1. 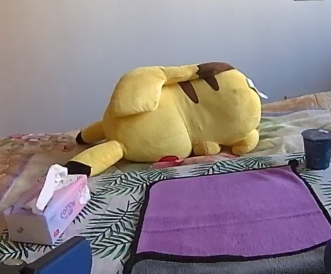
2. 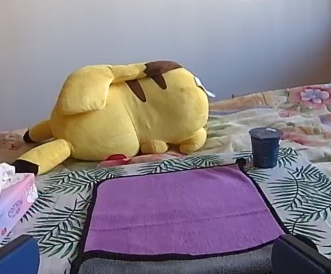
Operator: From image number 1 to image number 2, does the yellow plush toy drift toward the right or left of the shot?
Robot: left
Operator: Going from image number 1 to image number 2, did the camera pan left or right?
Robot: right
